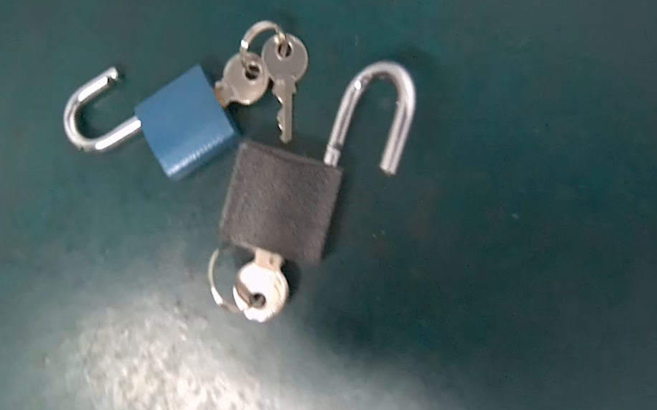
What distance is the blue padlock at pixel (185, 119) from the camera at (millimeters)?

That's 143 mm.

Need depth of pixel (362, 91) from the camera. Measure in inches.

I'd say 5.9 in.

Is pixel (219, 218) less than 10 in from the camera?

Yes

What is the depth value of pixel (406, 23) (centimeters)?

Roughly 14.8 cm from the viewpoint.

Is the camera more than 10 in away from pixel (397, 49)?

No

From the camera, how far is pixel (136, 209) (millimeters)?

154 mm or so.

